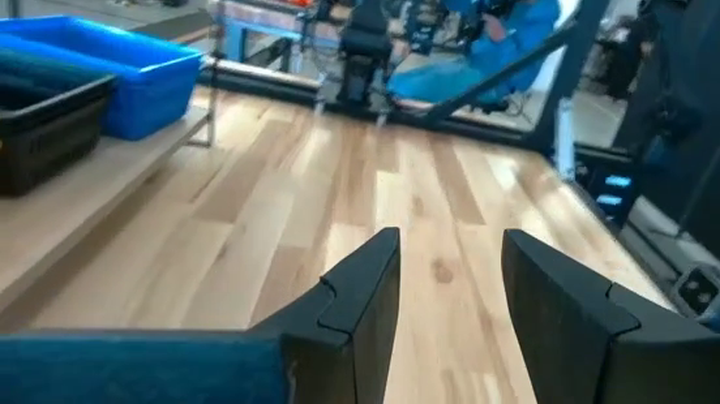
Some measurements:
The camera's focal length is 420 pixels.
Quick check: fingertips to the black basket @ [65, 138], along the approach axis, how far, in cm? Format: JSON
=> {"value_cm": 20.0}
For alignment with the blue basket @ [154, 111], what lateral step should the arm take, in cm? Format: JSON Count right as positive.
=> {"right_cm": -26.2}
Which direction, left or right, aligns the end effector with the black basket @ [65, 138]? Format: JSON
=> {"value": "left"}
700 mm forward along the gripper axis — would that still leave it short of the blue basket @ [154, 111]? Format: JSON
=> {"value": false}
